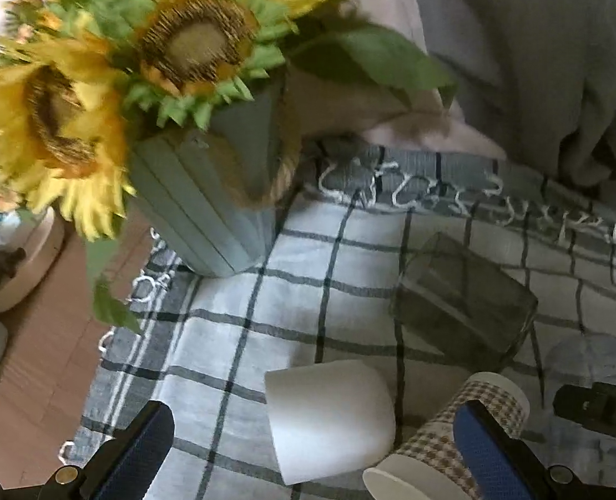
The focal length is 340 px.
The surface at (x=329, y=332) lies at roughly 25.0 centimetres from the camera.
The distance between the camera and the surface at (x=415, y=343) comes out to 23.8 centimetres.
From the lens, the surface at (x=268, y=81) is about 18.6 centimetres away.
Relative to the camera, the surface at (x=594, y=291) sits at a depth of 24.9 centimetres.
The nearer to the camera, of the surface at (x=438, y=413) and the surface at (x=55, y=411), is the surface at (x=438, y=413).
